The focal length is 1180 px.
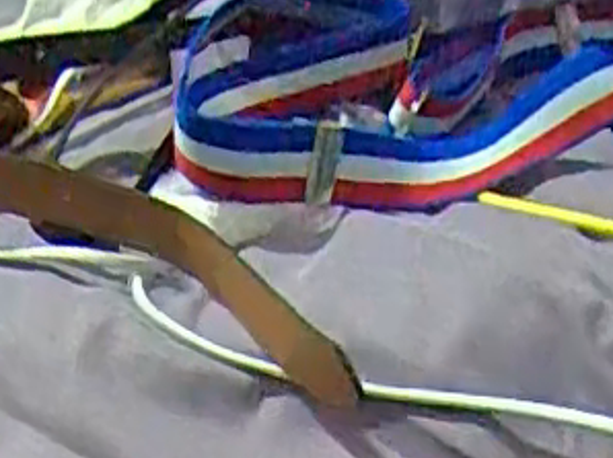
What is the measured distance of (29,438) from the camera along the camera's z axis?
36.3cm

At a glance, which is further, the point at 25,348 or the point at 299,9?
the point at 299,9

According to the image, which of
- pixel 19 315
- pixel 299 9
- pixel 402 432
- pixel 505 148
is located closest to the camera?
pixel 402 432

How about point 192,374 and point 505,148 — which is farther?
point 505,148

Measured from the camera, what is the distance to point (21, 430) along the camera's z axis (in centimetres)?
36.5

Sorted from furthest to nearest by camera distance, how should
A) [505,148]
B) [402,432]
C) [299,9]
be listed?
[299,9]
[505,148]
[402,432]

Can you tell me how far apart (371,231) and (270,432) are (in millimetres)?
105

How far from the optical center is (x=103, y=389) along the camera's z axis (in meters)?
0.38

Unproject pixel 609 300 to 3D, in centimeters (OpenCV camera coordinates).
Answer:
(9.6, 2.3, 38.0)

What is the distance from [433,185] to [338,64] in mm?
77

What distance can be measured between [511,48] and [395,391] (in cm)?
28.1

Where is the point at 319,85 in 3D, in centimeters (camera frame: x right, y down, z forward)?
(0.6, -6.1, 50.8)

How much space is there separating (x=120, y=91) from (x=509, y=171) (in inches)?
8.21

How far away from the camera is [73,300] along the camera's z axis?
41.1cm

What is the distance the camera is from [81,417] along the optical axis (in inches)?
14.43

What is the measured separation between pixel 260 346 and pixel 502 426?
0.261 ft

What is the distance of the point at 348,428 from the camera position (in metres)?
0.36

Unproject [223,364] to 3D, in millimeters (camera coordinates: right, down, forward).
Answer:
(-27, 44, 378)

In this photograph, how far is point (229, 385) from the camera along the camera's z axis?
0.37m

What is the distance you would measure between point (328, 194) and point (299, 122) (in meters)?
0.03

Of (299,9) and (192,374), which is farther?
(299,9)

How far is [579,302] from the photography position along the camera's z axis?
14.98 inches

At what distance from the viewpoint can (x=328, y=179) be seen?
45.2 centimetres
